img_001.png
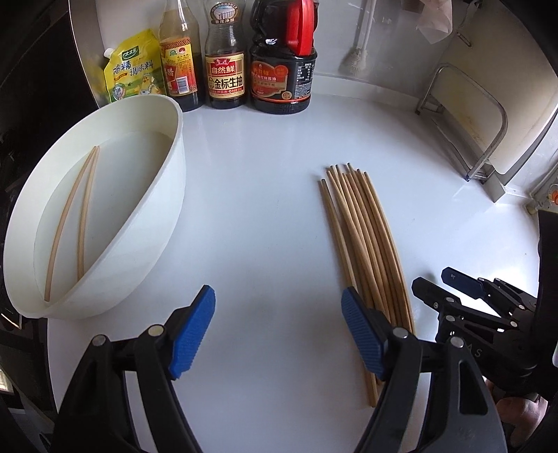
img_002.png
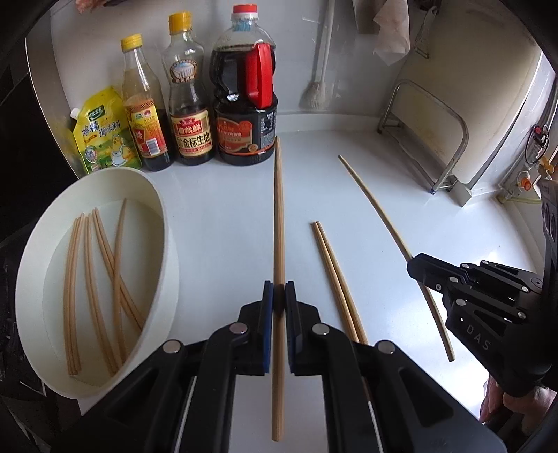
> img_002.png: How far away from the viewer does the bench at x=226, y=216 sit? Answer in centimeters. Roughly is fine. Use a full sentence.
The depth of the bench at x=226, y=216 is 28 cm.
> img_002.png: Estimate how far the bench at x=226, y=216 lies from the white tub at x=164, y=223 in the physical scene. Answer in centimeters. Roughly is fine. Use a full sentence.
The distance of the white tub at x=164, y=223 from the bench at x=226, y=216 is about 11 cm.
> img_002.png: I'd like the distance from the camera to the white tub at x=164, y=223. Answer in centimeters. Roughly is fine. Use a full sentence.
The camera is separated from the white tub at x=164, y=223 by 17 cm.
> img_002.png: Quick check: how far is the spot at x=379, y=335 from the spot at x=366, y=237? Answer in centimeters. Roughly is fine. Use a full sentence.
Taking depth into account, the spot at x=379, y=335 and the spot at x=366, y=237 are 13 cm apart.
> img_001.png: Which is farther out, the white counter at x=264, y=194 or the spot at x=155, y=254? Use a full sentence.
Ranking the white counter at x=264, y=194 and the spot at x=155, y=254 by depth, the farther comes out as the white counter at x=264, y=194.
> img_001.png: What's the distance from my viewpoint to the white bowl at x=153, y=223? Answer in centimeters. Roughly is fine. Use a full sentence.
Judging by eye, the white bowl at x=153, y=223 is 13 cm from the camera.
